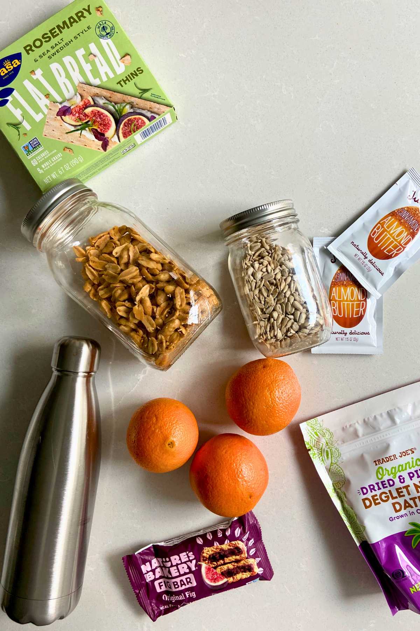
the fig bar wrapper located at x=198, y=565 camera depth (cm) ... 50.3
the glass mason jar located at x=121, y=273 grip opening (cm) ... 8.2
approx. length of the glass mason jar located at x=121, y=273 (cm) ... 17.0
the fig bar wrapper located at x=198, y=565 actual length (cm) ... 12.7
